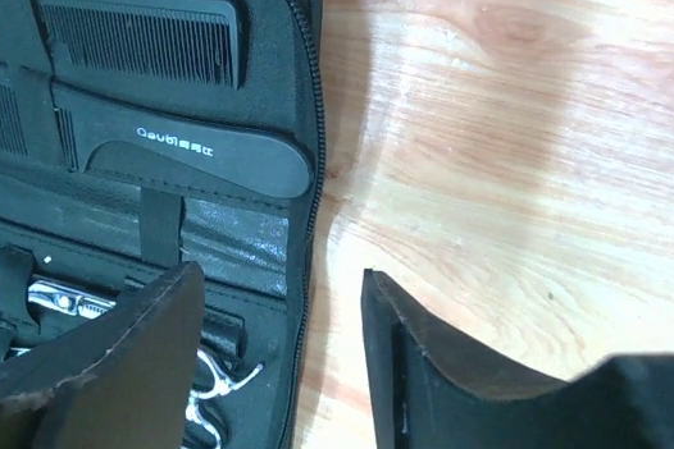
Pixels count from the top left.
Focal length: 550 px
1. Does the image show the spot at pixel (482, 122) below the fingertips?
No.
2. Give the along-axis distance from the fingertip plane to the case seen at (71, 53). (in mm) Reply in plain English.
The fingertips would come level with the case seen at (71, 53) after a forward move of 80 mm.
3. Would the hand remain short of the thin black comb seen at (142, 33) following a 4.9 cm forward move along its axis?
Yes.
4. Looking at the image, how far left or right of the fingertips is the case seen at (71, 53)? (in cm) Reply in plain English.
The arm's lateral step to align the jaws with the case seen at (71, 53) is 7.4 cm left.
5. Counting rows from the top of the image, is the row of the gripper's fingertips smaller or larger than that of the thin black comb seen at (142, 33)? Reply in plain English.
The row number is larger for the gripper's fingertips.
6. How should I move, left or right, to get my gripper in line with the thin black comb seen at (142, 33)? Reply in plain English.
To bring the tool in line with the thin black comb seen at (142, 33), nudge it left.
